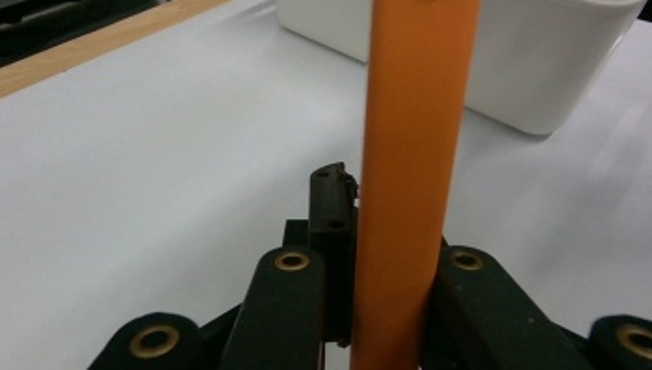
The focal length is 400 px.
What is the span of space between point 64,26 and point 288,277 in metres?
2.13

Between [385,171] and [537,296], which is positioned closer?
[385,171]

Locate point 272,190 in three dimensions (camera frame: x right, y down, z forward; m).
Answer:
(-0.033, 0.003, 0.247)

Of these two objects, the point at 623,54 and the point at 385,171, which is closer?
the point at 385,171

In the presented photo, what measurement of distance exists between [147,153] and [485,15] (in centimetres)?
23.4

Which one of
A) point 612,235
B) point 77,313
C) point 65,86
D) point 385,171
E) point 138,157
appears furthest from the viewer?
point 65,86

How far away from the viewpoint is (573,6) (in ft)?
0.69

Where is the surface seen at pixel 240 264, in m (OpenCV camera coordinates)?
(-0.045, 0.042, 0.212)

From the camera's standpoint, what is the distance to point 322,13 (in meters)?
0.33

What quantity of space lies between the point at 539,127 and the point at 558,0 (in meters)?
0.08

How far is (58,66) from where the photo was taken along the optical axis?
1.282ft

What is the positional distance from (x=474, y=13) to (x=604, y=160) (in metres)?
0.26

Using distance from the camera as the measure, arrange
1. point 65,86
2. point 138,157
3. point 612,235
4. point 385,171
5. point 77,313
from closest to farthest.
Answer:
point 385,171 < point 77,313 < point 612,235 < point 138,157 < point 65,86

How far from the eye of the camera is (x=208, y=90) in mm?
320

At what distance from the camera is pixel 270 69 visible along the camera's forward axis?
0.34 m

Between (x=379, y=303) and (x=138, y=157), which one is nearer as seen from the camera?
(x=379, y=303)

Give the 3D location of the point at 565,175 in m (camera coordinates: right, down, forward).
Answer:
(0.150, -0.006, 0.254)

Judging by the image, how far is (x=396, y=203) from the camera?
2.56 inches

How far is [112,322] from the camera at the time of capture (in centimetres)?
19.1

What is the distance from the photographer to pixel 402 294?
0.07 meters

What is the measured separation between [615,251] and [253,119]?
23.6 centimetres

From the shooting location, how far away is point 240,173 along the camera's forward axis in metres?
0.26

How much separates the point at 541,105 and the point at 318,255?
0.23 m
